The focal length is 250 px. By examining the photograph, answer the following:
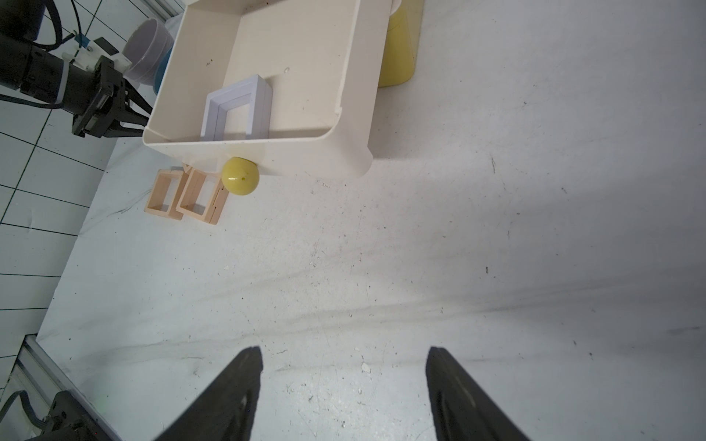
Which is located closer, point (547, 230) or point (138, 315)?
point (547, 230)

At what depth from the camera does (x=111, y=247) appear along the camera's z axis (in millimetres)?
432

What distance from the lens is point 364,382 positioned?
21.5cm

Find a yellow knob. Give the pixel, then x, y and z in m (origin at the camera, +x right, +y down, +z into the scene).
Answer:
(241, 175), at (-0.079, -0.033, 0.191)

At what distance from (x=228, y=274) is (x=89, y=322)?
0.30 m

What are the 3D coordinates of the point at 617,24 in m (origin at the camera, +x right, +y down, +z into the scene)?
(0.230, -0.153, 0.207)

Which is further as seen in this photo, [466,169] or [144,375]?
[144,375]

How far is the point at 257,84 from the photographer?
0.729 ft

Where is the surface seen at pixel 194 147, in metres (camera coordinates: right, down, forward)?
(-0.118, -0.054, 0.195)

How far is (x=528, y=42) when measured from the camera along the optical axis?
232 mm

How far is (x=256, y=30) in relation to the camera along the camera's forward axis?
0.27 meters

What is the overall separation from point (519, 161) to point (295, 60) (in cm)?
21.7

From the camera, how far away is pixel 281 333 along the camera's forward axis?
0.850ft

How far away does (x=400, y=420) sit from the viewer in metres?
0.20

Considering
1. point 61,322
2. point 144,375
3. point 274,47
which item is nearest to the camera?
point 274,47

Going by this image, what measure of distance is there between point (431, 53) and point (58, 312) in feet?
2.35

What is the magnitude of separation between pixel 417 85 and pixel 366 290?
0.21 m

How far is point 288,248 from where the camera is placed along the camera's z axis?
283mm
